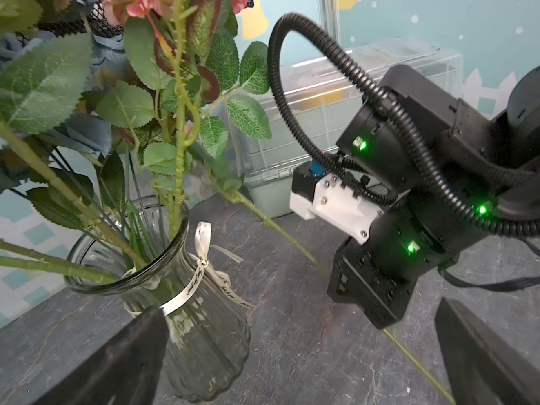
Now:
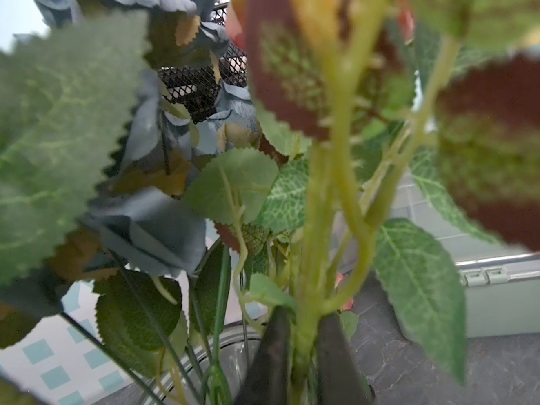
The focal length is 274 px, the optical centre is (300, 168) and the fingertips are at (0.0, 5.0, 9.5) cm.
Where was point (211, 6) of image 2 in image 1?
out of view
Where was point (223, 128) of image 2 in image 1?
[99, 72]
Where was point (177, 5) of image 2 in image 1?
out of view
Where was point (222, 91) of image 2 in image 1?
[93, 42]
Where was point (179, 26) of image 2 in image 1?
out of view
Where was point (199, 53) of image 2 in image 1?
[70, 12]
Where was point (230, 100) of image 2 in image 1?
[101, 49]
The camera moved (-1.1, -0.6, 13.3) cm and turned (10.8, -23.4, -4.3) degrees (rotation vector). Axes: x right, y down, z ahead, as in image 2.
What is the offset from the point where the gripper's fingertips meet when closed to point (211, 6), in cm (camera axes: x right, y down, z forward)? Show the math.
In image 1: out of view, so can't triangulate
Depth by eye ≈ 16.2 cm
Right of the camera ≈ -5.3 cm
Down from the camera ≈ -9.0 cm
Offset = (right, down, depth) − fingertips = (-5.3, -9.0, 16.2) − (0.0, 5.0, 9.5) = (-5.3, -14.0, 6.7) cm
Between the fingers? no
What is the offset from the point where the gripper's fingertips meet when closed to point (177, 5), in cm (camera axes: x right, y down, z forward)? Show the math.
In image 1: out of view, so can't triangulate
Depth by eye ≈ 13.8 cm
Right of the camera ≈ -6.2 cm
Down from the camera ≈ -7.7 cm
Offset = (right, down, depth) − fingertips = (-6.2, -7.7, 13.8) − (0.0, 5.0, 9.5) = (-6.2, -12.7, 4.3) cm
Between the fingers? no
